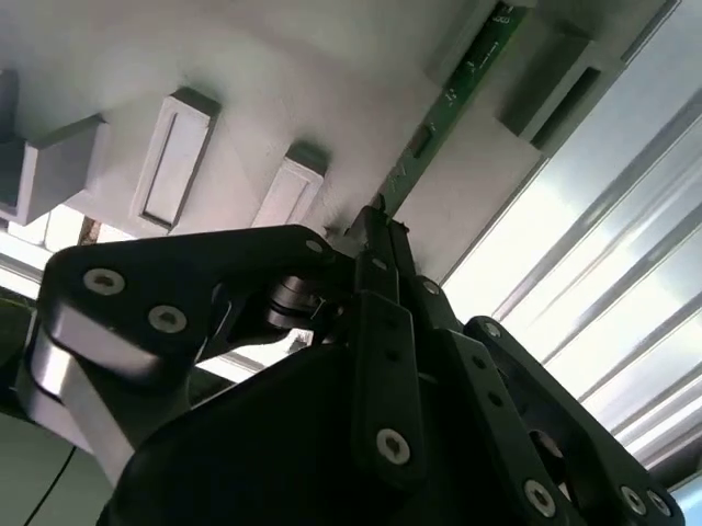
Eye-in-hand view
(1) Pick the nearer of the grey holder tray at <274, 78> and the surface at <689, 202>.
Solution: The grey holder tray at <274, 78> is closer to the camera.
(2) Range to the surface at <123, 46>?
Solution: Its depth is about 157 mm.
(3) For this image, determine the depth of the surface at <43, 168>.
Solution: About 147 mm from the camera.
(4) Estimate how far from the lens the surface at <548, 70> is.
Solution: Roughly 148 mm from the viewpoint.
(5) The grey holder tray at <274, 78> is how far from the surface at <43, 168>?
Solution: Estimated: 86 mm.
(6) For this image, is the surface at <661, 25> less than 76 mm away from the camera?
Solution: no
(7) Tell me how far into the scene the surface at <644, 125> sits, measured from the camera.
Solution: Roughly 173 mm from the viewpoint.
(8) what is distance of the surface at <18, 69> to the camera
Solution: Approximately 164 mm.
